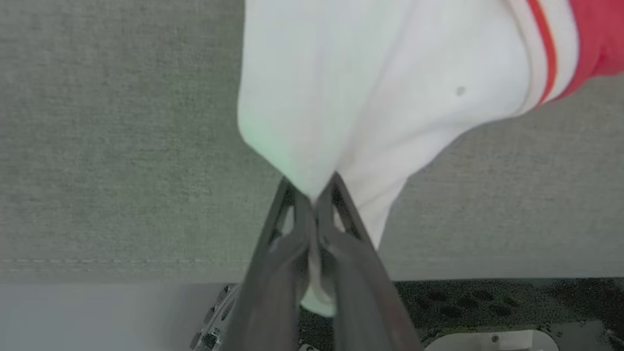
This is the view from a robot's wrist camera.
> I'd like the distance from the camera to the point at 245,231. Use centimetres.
Close to 17.3 centimetres.
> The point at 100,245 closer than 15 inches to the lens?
yep
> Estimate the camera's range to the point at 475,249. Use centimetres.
Around 18.3 centimetres.
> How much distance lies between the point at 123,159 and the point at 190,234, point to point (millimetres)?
About 42 millimetres, straight-line.
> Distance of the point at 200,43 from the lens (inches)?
About 5.5 inches.
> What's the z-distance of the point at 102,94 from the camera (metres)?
I'd say 0.144 metres.
